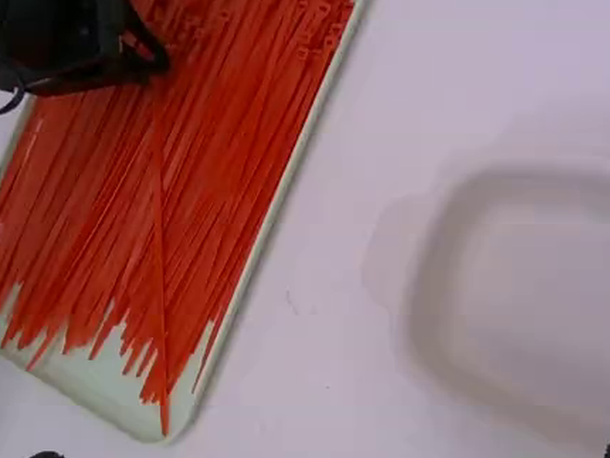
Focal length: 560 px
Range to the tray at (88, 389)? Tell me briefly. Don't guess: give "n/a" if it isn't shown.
Around 40.7 cm.
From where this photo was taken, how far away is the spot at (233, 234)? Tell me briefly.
About 38.8 cm.
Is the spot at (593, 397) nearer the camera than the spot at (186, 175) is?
yes
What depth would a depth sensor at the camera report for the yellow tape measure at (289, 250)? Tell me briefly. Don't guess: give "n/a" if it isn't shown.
n/a
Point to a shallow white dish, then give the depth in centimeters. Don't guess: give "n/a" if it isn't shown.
(588, 314), 29.2 cm
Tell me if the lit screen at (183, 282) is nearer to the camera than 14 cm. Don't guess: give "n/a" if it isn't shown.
n/a
